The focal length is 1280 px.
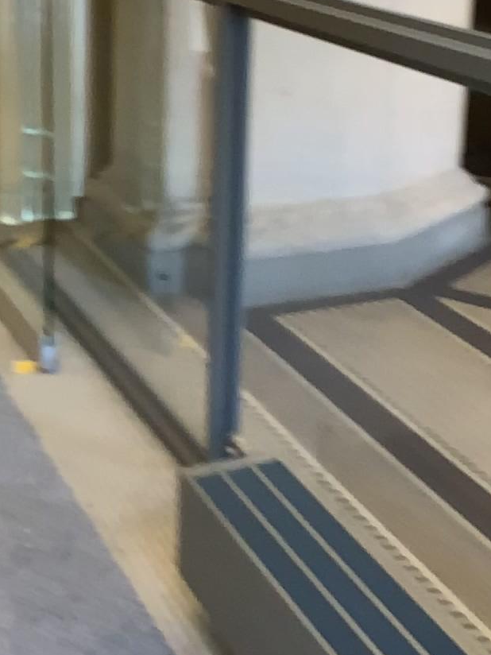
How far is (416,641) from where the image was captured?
6.31 ft

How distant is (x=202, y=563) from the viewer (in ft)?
7.67

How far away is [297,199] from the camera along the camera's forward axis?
4.17 m

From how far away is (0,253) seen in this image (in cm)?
449

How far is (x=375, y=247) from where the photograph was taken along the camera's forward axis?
4.30 meters

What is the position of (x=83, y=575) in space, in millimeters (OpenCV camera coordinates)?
(-316, 480, 2624)

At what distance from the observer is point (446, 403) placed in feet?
11.5

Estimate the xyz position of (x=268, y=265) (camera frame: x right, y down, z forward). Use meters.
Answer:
(0.07, -0.20, 4.14)

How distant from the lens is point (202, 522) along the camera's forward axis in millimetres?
2322

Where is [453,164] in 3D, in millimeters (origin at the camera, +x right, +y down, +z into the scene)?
(760, -593, 4655)

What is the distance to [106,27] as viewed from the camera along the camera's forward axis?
4.13 metres

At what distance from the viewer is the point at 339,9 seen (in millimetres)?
2081
